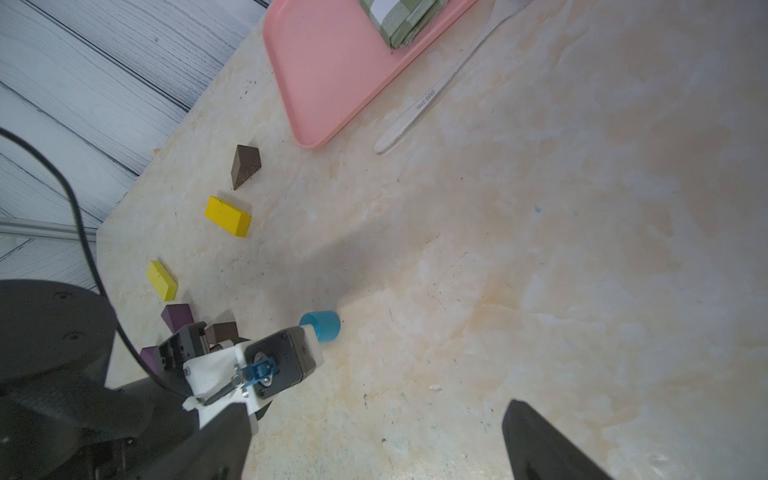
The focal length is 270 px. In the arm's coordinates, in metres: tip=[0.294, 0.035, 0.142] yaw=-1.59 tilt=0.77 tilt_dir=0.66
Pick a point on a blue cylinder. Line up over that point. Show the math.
Blue cylinder: pixel (326, 324)
Where the gripper would land: (469, 343)
Offset right in the picture ≈ -0.128 m
Offset up in the picture ≈ 0.008 m
Picture right, in the arm's axes = (cos(yaw), sin(yaw)) = (cos(-1.59), sin(-1.59)) = (-0.019, -1.000)
Picture up, in the arm's axes = (-sin(yaw), cos(yaw)) = (1.000, -0.019)
Move = offset right × picture right + offset up × picture up = -0.128 × (-0.019, -1.000) + 0.008 × (1.000, -0.019) = (0.010, 0.128) m
Target = tip + move = (0.294, 0.035) + (0.010, 0.128) = (0.304, 0.163) m
Distance to move = √(0.010² + 0.128²) = 0.128 m
Lined up before the move (within 0.02 m)? 0.128 ≥ 0.02, so no
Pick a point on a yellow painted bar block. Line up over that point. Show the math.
Yellow painted bar block: pixel (230, 217)
Where the gripper would land: (469, 343)
Offset right in the picture ≈ -0.305 m
Offset up in the picture ≈ 0.126 m
Picture right, in the arm's axes = (cos(yaw), sin(yaw)) = (cos(-1.59), sin(-1.59)) = (-0.019, -1.000)
Picture up, in the arm's axes = (-sin(yaw), cos(yaw)) = (1.000, -0.019)
Move = offset right × picture right + offset up × picture up = -0.305 × (-0.019, -1.000) + 0.126 × (1.000, -0.019) = (0.132, 0.303) m
Target = tip + move = (0.294, 0.035) + (0.132, 0.303) = (0.426, 0.338) m
Distance to move = √(0.132² + 0.303²) = 0.331 m
Lined up before the move (within 0.02 m)? 0.331 ≥ 0.02, so no
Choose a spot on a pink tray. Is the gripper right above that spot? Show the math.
Pink tray: pixel (334, 64)
Where the gripper would land: (469, 343)
Offset right in the picture ≈ -0.135 m
Offset up in the picture ≈ 0.269 m
Picture right, in the arm's axes = (cos(yaw), sin(yaw)) = (cos(-1.59), sin(-1.59)) = (-0.019, -1.000)
Picture up, in the arm's axes = (-sin(yaw), cos(yaw)) = (1.000, -0.019)
Move = offset right × picture right + offset up × picture up = -0.135 × (-0.019, -1.000) + 0.269 × (1.000, -0.019) = (0.272, 0.130) m
Target = tip + move = (0.294, 0.035) + (0.272, 0.130) = (0.566, 0.165) m
Distance to move = √(0.272² + 0.130²) = 0.301 m
Lined up (within 0.02 m)? 0.301 ≥ 0.02, so no
